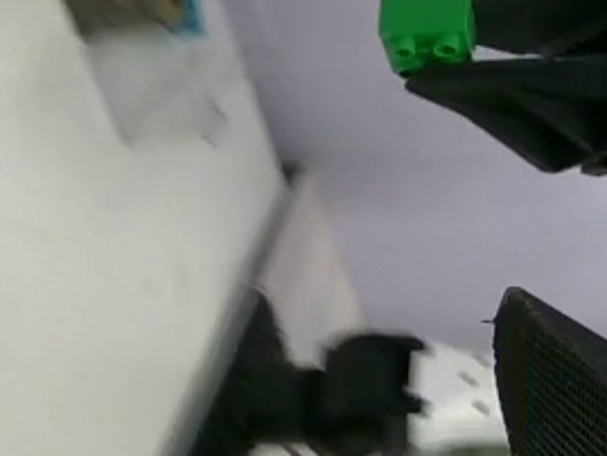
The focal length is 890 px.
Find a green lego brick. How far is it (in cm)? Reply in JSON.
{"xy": [425, 21], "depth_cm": 31.8}
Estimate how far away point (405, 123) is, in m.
0.849
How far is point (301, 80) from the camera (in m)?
0.849
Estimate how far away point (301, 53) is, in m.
0.831
